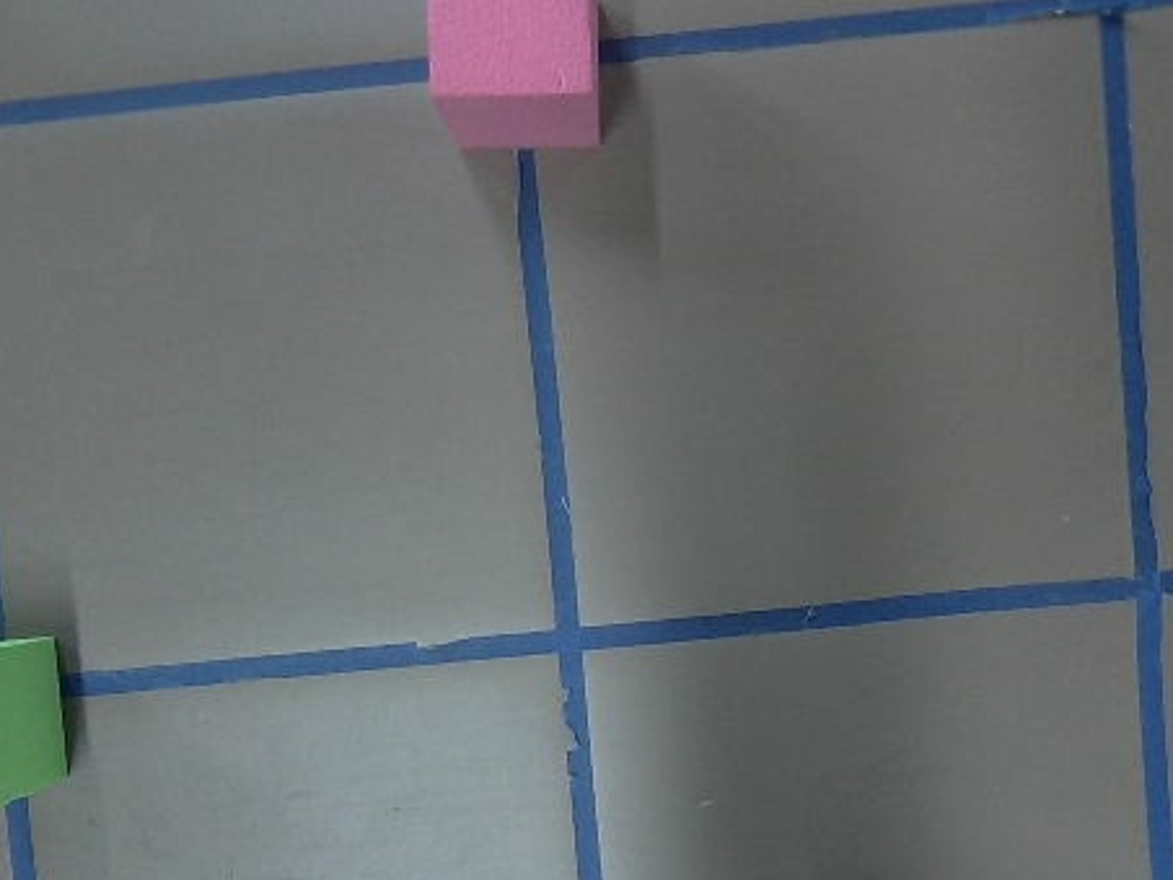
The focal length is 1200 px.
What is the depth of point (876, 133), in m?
0.487
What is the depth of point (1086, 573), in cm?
49.5
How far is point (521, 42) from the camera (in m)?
0.432
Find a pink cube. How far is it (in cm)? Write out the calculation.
Location: (513, 42)
Edge pixels: (431, 63), (596, 63)
Size in pixels = 596 - 431 = 165 px
True size ≈ 6.0 cm
Distance = focal length · true size / size in pixels = 1200 · 6.0 / 165 = 43.6 cm
